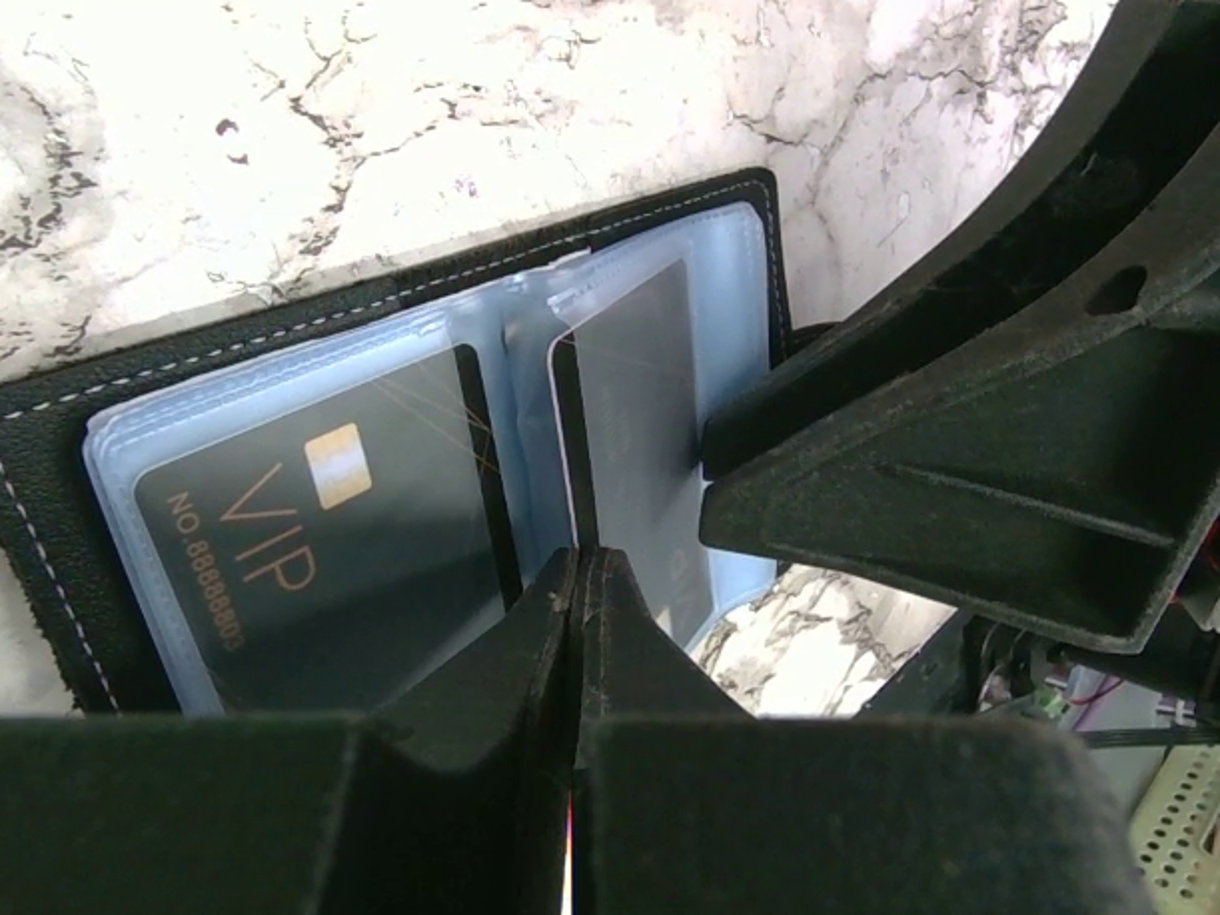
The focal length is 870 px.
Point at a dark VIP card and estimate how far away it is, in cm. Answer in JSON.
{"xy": [326, 522], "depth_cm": 12.7}
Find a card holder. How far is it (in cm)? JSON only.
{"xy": [20, 426], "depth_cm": 10.0}
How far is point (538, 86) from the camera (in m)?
0.148
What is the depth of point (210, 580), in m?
0.116
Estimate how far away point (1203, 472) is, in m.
0.136
